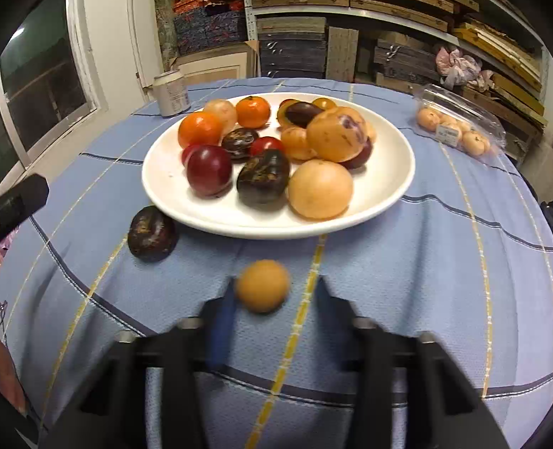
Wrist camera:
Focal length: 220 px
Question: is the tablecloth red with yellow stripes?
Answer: No, it's blue with yellow stripes

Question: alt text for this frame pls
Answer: A gripper reaches toward a small round orange item on a striped tablecloth, with a bowl of assorted fruit behind it.

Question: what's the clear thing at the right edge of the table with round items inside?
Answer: a clear plastic container

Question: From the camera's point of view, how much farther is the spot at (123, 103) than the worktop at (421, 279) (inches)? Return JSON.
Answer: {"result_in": 32.9}

